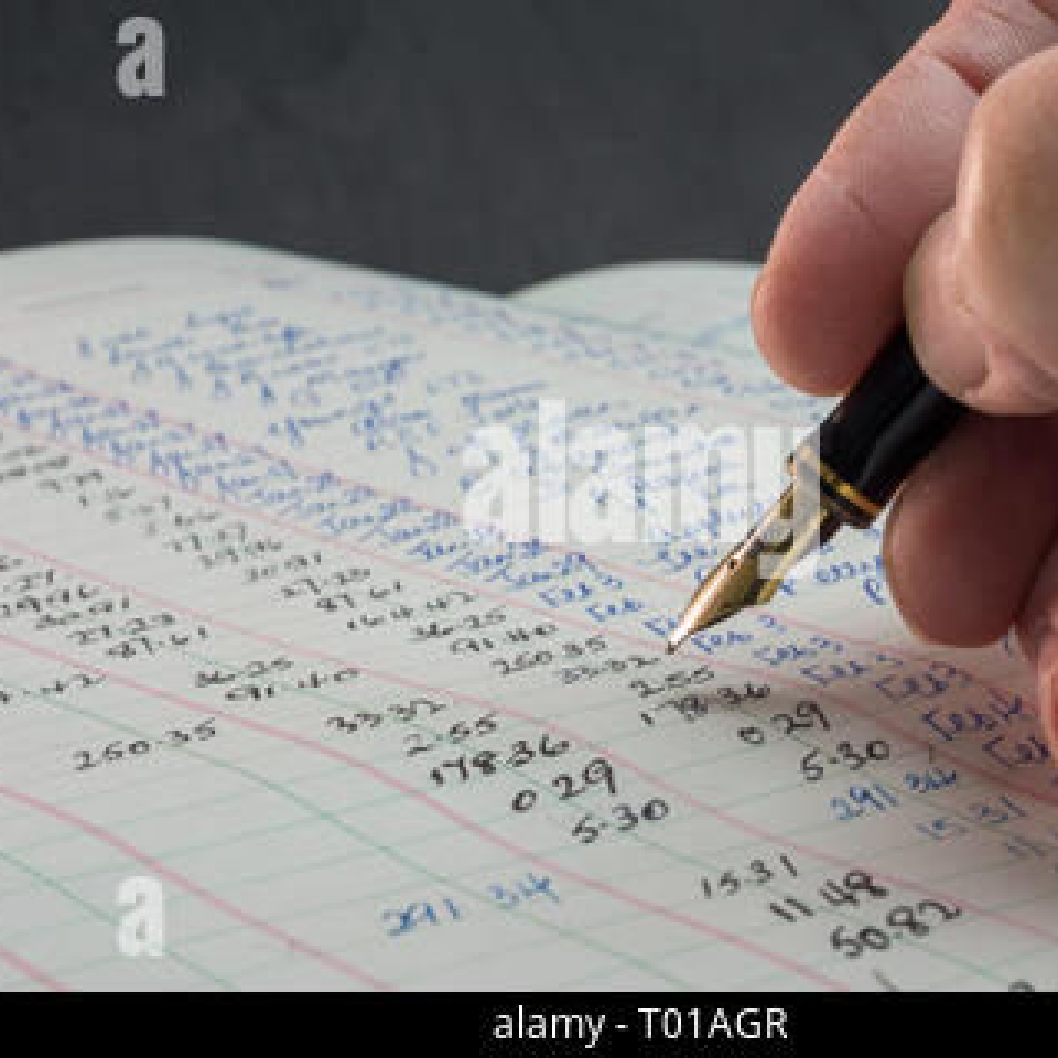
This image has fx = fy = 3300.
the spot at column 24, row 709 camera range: 0.338 metres
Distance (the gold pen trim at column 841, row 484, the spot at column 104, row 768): 0.078 metres
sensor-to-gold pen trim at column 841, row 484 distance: 0.332 metres
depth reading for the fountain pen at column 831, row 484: 0.332 metres
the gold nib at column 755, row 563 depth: 0.342 metres
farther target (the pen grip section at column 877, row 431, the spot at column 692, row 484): The spot at column 692, row 484
